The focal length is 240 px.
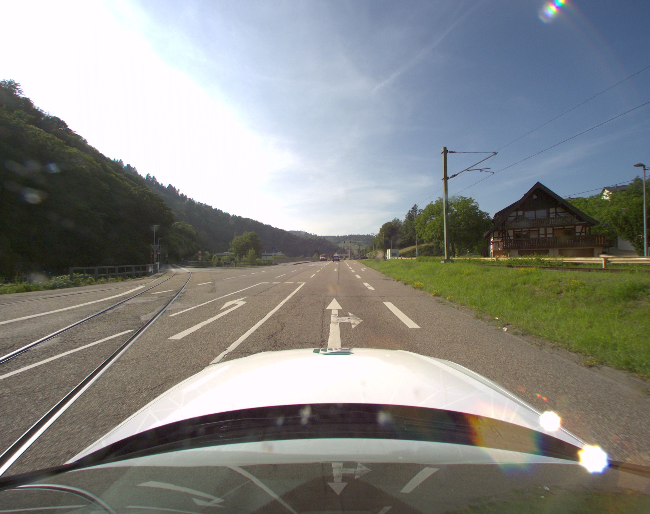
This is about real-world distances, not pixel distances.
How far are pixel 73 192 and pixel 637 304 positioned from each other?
9463 cm

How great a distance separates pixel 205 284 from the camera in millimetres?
12656

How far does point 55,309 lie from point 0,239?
2673 inches

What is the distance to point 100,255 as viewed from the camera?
69.8 meters

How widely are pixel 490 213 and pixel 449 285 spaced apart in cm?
4184

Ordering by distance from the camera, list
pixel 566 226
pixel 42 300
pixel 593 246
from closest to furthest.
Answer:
pixel 42 300, pixel 593 246, pixel 566 226

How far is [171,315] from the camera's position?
19.1 feet

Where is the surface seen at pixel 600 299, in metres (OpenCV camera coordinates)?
(5.80, 0.93, 5.20)

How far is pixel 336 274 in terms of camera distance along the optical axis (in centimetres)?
1892

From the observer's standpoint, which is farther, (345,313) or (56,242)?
(56,242)

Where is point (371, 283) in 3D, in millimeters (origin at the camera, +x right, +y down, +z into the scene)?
(2202, 1451, 12666)

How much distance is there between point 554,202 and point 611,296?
111ft

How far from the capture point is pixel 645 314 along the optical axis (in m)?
4.27

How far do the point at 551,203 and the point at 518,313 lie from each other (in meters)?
35.0

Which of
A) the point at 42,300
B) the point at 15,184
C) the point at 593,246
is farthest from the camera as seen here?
the point at 15,184

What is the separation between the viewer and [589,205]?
4947 cm

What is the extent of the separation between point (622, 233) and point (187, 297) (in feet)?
117

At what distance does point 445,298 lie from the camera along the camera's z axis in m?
8.11

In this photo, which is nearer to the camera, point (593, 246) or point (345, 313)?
point (345, 313)

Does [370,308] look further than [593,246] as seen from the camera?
No

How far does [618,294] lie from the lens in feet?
16.6

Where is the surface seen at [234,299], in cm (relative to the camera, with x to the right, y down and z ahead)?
(-312, 142, 796)

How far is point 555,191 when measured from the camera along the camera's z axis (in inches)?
1134
